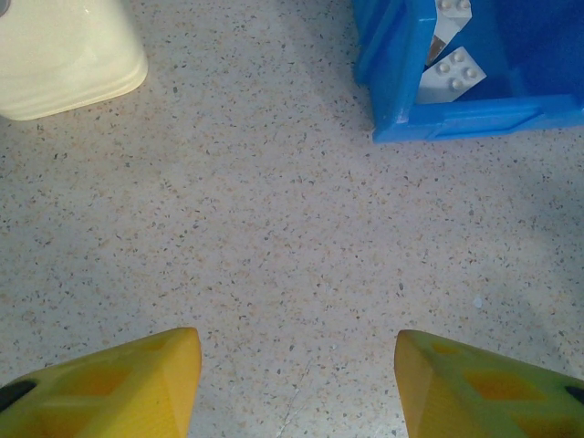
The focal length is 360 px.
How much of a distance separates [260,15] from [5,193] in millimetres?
239

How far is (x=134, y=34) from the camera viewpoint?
0.242 metres

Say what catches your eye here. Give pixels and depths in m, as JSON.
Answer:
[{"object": "blue bin tray", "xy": [455, 120], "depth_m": 0.240}]

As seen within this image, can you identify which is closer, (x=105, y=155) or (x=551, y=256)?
(x=105, y=155)

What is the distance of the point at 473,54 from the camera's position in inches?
11.98

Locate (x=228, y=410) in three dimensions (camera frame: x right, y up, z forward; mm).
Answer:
(-44, -134, 247)

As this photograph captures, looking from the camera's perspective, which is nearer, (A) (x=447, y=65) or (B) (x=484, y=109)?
(B) (x=484, y=109)

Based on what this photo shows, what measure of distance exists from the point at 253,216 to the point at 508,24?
0.271 m

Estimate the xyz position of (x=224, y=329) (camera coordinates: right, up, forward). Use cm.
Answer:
(-4.9, -8.0, 25.5)

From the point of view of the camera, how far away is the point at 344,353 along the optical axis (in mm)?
261

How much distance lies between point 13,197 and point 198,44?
0.181 metres

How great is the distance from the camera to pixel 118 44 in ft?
0.743

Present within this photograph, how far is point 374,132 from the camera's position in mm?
264

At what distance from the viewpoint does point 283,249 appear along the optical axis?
268 mm

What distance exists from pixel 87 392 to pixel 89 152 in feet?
0.789

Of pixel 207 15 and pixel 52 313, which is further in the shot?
pixel 207 15

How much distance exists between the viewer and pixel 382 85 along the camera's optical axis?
25.1 cm

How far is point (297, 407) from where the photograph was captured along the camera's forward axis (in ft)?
0.827
